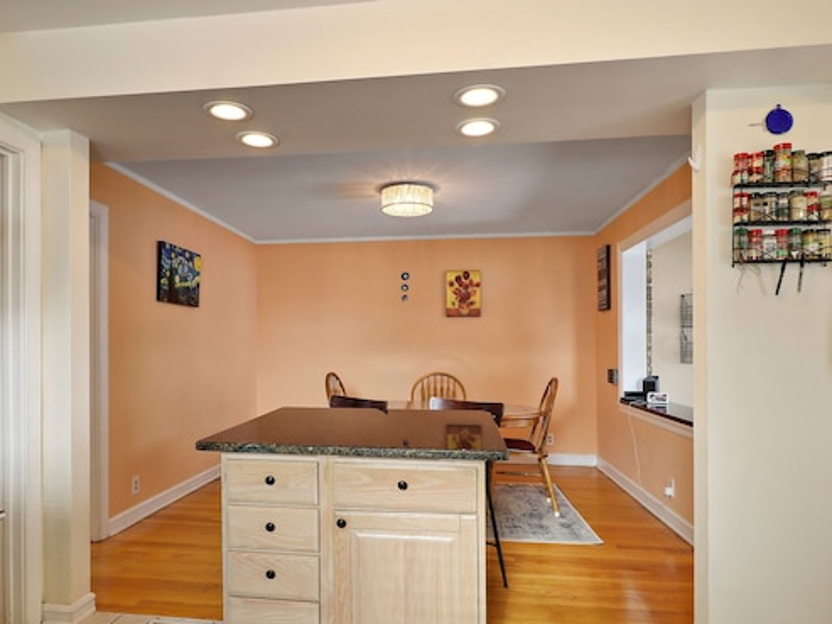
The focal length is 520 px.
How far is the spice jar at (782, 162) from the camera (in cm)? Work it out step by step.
Endpoints: (782, 142), (782, 182)
Real size: about 13.1 cm
Apparent size = 182 - 142 = 40 px
Depth = focal length * real size / apparent size = 520 * 13.1 / 40 = 170.3 cm
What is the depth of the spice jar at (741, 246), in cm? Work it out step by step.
Endpoints: (741, 228), (741, 264)
Real size: about 12.1 cm
Apparent size = 264 - 228 = 36 px
Depth = focal length * real size / apparent size = 520 * 12.1 / 36 = 174.8 cm
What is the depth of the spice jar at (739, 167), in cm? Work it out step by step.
Endpoints: (743, 152), (739, 185)
Real size: about 11.0 cm
Apparent size = sqrt((743 - 739)^2 + (185 - 152)^2) = 33 px
Depth = focal length * real size / apparent size = 520 * 11.0 / 33 = 173.3 cm
